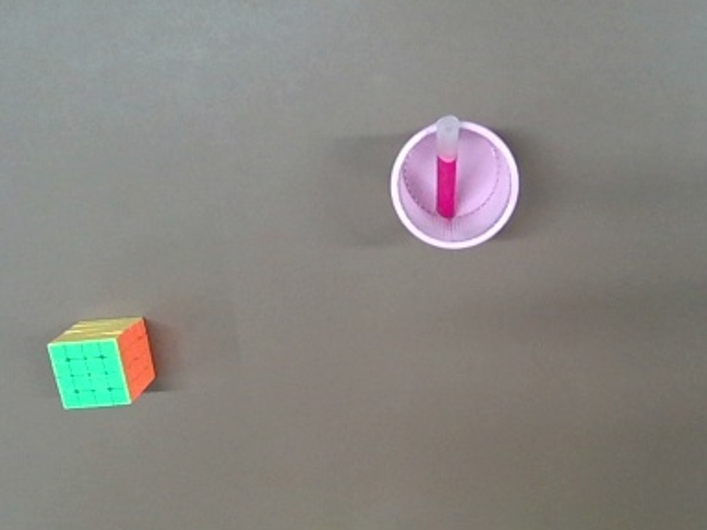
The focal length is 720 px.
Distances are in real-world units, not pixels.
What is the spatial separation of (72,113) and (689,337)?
1.834 ft

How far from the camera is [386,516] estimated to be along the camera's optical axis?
0.68 metres

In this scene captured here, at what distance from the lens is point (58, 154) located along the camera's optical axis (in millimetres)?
631

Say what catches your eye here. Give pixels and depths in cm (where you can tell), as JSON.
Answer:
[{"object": "marker", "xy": [445, 181], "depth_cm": 54.7}, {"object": "pink cup", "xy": [410, 204]}]

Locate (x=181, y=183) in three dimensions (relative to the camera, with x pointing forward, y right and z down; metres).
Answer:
(0.624, -0.143, -0.068)

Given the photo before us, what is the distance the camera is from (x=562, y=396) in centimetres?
62.9

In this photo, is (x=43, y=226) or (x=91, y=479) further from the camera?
(x=91, y=479)

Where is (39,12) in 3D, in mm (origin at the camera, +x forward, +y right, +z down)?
(605, -248, -200)

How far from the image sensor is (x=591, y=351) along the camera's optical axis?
0.62m

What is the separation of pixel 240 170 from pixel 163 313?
148mm

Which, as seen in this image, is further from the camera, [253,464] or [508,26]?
[253,464]

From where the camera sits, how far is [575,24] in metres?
0.56

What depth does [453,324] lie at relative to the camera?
0.63m

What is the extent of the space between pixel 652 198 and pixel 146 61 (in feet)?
1.41

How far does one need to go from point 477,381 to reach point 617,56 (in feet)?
0.97

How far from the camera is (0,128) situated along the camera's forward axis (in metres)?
0.63

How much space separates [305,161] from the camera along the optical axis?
1.996 feet
